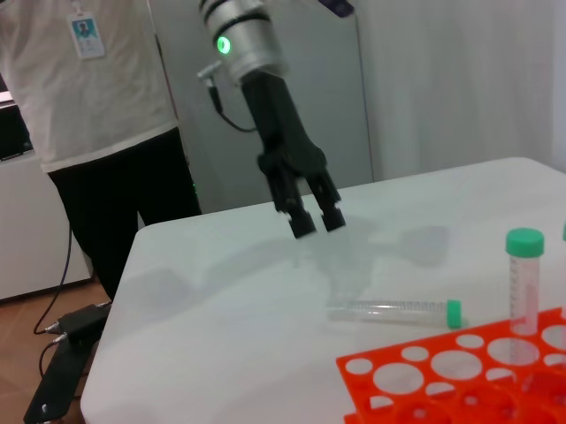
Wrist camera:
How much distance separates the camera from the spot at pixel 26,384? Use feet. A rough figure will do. approx. 5 ft
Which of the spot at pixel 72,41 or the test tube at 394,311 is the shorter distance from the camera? the test tube at 394,311
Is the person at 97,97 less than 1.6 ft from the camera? no
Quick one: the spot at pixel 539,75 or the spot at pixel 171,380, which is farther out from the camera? the spot at pixel 539,75
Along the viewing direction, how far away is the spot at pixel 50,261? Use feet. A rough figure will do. approx. 7 ft
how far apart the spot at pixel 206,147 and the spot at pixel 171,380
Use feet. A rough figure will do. approx. 6 ft
